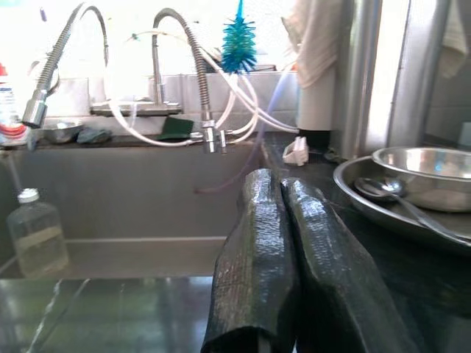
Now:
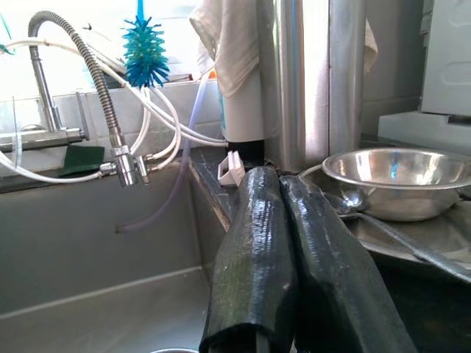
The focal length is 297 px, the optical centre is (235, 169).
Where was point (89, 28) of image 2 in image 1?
[197, 21]
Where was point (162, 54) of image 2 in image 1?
[252, 47]
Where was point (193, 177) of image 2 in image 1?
[263, 155]
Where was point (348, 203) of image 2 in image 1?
[388, 188]
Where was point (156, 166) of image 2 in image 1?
[233, 140]
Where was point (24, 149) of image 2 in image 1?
[137, 115]
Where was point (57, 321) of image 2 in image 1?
[141, 253]
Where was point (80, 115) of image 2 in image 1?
[180, 93]
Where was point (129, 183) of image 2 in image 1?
[210, 151]
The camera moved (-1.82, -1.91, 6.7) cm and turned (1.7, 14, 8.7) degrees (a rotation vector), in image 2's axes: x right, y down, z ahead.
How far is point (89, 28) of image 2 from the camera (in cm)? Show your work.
Same point in image 1: (197, 21)
Lens distortion: small
Corrected for the turn = (197, 21) rotated by (-1.7, -14, -8.7) degrees = (97, 35)
Parallax in x = 97 - 89 = 8 px, too small to triangulate
Depth by eye ≈ 45.8 cm
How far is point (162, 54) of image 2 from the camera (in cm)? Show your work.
Same point in image 1: (252, 47)
Lens distortion: small
Corrected for the turn = (252, 47) rotated by (-1.7, -14, -8.7) degrees = (161, 59)
Parallax in y = 59 - 54 = 5 px, too small to triangulate
Depth by eye ≈ 38.2 cm
